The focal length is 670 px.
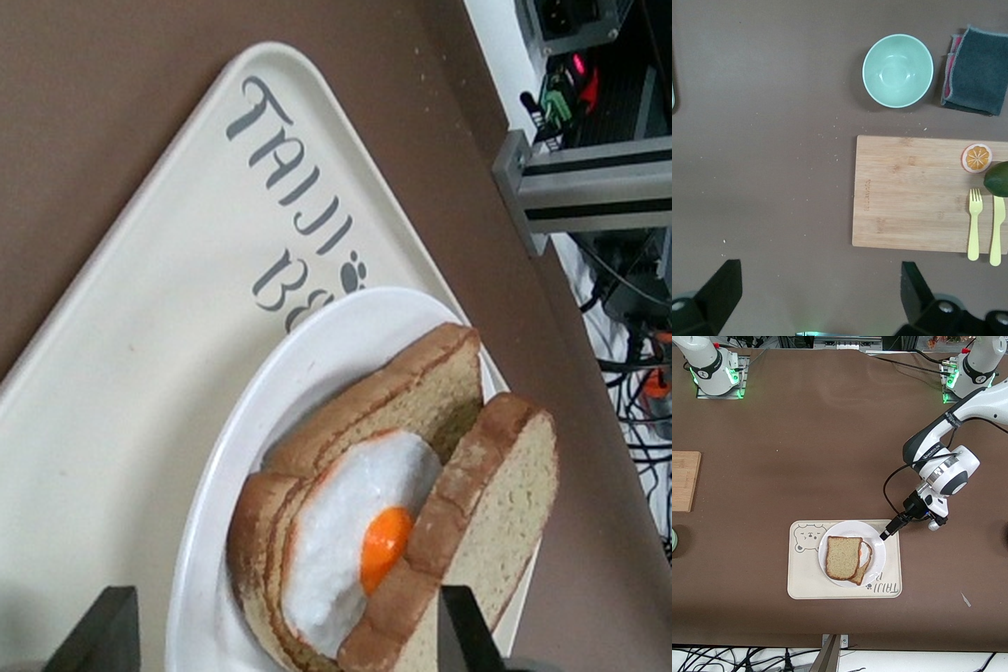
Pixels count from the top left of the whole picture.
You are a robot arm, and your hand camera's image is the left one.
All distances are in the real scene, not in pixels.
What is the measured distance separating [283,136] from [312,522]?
14.8 centimetres

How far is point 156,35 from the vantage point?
0.716 ft

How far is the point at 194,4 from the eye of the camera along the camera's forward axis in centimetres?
23.0

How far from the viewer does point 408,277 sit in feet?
1.111

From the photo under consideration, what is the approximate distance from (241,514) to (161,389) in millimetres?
52

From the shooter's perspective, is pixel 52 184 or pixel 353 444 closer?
pixel 52 184

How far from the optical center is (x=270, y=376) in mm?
214

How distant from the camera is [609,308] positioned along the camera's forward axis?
2.021ft

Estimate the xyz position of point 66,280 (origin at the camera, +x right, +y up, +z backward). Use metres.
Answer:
(-0.079, 0.016, -0.196)

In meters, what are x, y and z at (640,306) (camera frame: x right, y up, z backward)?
(0.277, 0.027, -0.612)

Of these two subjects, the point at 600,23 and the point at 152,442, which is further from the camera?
the point at 600,23

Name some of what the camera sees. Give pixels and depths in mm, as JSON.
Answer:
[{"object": "fried egg", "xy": [360, 550], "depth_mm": 248}]

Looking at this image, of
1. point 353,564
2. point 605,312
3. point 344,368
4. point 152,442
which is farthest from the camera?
point 605,312

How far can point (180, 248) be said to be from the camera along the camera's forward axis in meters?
0.225

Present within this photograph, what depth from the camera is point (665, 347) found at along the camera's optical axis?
0.684 meters

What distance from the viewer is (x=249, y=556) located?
0.229 metres

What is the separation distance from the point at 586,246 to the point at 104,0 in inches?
17.17

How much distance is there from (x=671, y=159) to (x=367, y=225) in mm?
195
